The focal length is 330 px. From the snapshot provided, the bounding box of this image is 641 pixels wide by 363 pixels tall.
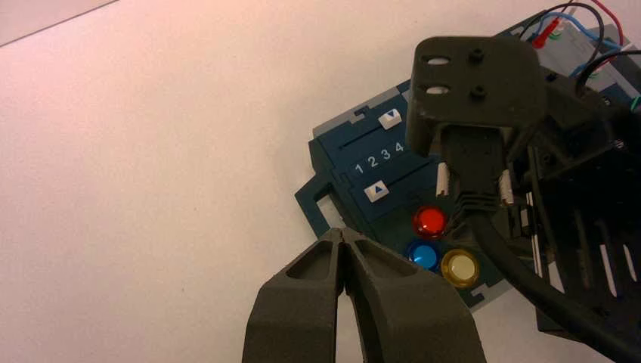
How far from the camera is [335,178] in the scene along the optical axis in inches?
12.32

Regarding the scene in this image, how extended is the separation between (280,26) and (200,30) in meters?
0.116

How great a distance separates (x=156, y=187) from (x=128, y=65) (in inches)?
7.58

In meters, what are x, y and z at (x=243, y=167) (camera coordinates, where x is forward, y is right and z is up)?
(0.412, -0.096, 0.020)

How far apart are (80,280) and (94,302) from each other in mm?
33

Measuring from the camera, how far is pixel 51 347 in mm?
361

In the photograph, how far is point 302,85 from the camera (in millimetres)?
442

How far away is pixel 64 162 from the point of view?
1.384 feet

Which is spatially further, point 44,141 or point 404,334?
point 44,141

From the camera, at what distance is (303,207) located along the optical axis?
12.10 inches

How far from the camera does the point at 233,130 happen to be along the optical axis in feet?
1.399

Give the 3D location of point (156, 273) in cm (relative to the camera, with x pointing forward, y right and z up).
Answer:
(37.9, -19.0, -10.5)

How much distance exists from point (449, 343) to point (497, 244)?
0.148ft

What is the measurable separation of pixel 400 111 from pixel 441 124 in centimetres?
22.4

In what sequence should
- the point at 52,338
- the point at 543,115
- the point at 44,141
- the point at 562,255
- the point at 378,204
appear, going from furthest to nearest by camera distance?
the point at 44,141, the point at 52,338, the point at 378,204, the point at 562,255, the point at 543,115

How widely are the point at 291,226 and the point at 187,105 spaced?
0.717 feet

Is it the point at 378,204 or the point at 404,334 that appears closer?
the point at 404,334

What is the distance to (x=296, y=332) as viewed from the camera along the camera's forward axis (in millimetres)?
69

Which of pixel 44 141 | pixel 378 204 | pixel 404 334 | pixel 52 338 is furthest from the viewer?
pixel 44 141

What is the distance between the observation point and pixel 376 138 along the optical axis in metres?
0.323

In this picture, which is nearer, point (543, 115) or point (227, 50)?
point (543, 115)

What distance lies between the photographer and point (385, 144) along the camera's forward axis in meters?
0.321

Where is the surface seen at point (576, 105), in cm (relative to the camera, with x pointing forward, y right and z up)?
(12.6, 10.0, 3.0)
